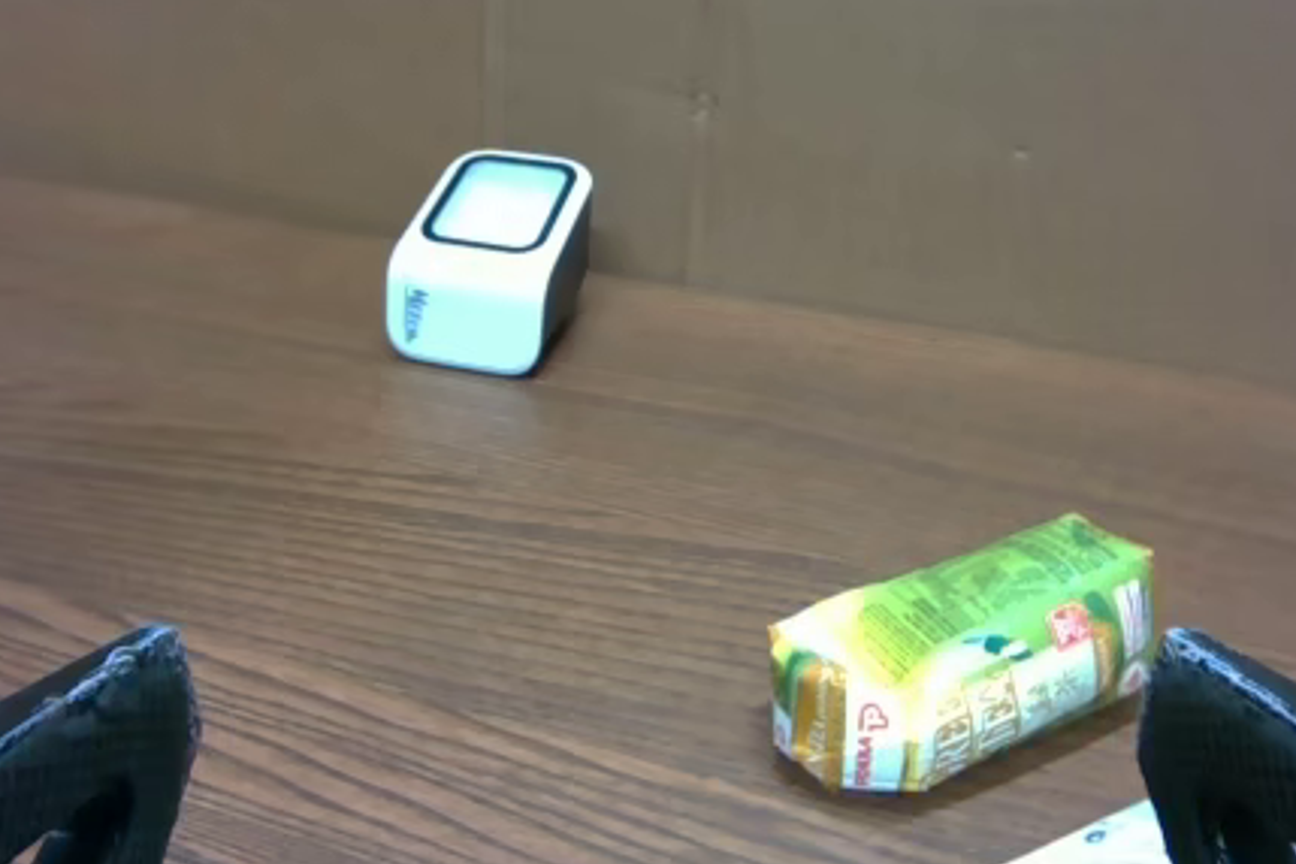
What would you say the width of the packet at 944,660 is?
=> 5.9 centimeters
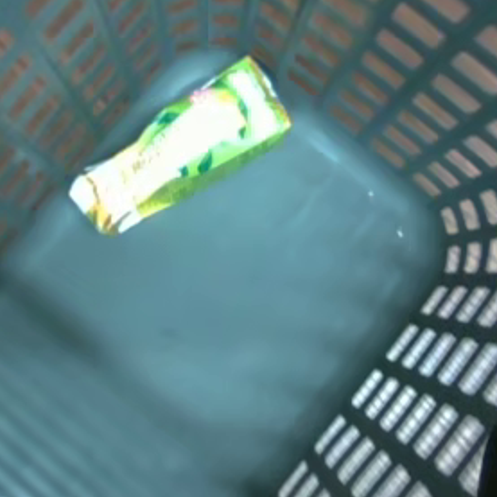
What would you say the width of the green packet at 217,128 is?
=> 5.5 centimeters
